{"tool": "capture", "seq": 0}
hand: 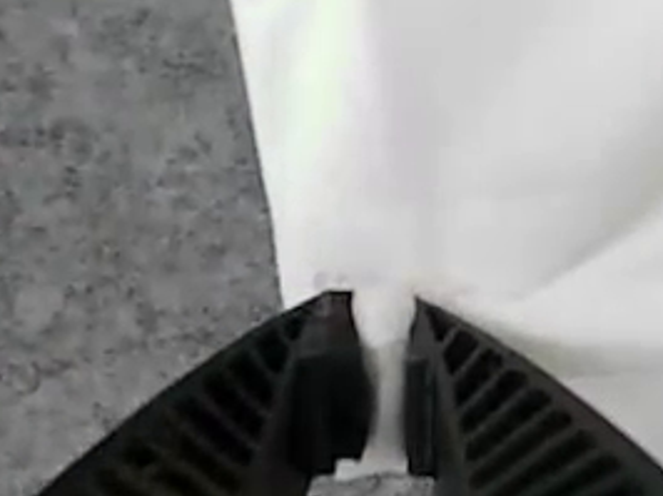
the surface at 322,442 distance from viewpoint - 11.9cm
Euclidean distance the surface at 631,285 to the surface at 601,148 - 1.8cm
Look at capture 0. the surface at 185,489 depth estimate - 10.1cm
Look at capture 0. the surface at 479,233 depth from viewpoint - 13.7cm
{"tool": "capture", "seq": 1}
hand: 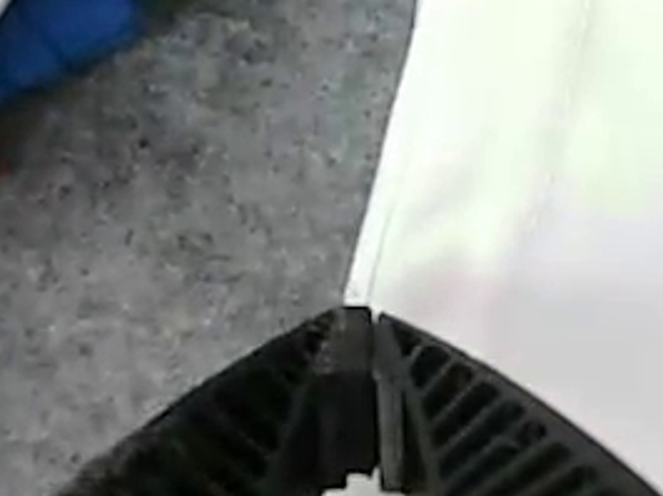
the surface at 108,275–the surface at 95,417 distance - 1.8cm
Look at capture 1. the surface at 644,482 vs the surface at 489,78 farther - The surface at 489,78
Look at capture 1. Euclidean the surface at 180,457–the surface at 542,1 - 7.7cm
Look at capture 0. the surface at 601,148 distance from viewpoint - 13.2cm
